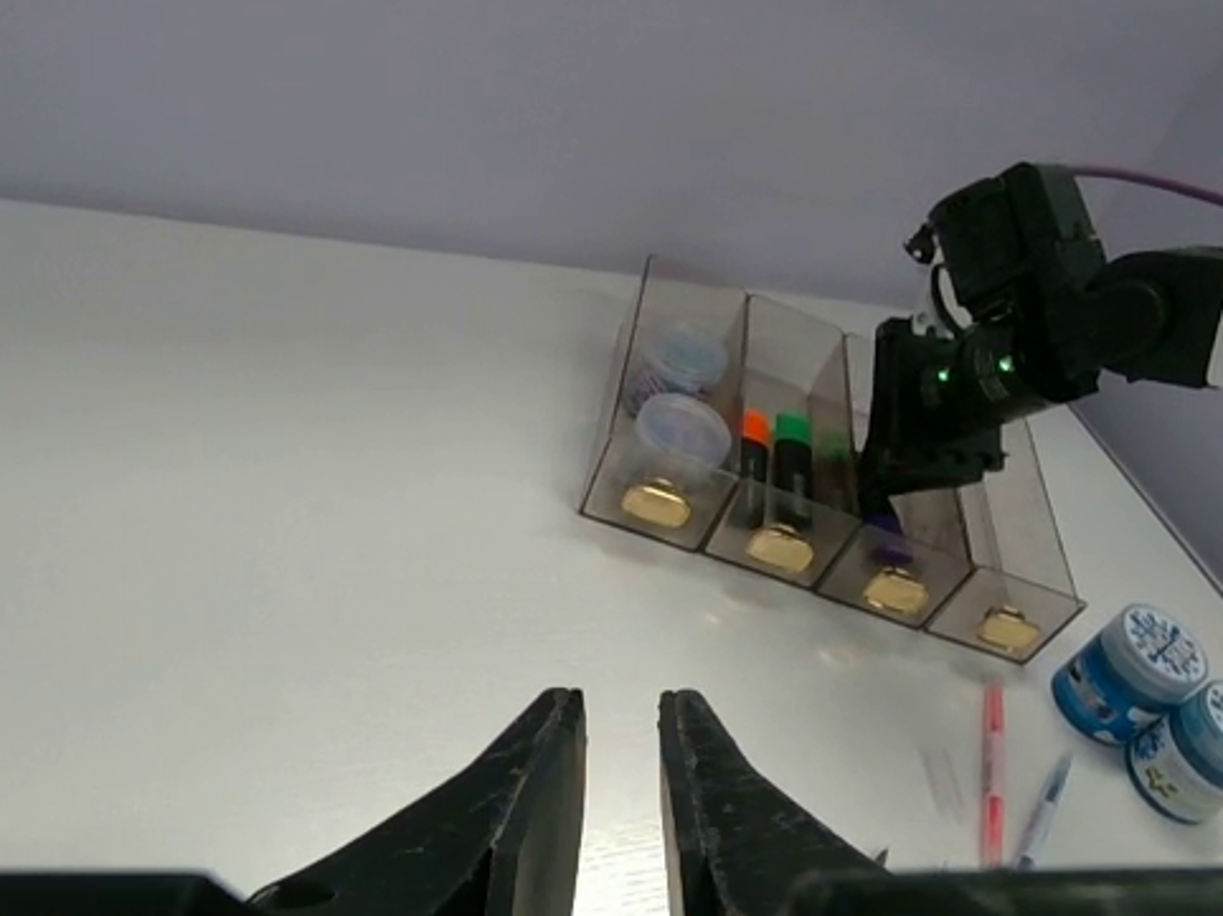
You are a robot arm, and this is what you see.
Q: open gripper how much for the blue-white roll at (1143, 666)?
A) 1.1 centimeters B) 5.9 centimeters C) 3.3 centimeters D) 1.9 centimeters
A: B) 5.9 centimeters
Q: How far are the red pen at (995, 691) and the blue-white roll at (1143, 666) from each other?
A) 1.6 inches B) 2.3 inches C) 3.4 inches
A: C) 3.4 inches
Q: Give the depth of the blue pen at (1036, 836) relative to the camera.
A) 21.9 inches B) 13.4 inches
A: A) 21.9 inches
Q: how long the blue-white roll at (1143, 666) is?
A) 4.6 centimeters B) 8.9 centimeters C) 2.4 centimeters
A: B) 8.9 centimeters
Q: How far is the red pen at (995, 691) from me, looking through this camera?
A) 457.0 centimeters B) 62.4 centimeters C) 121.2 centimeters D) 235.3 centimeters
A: B) 62.4 centimeters
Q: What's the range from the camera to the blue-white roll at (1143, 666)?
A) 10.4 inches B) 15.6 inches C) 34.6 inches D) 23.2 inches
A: D) 23.2 inches
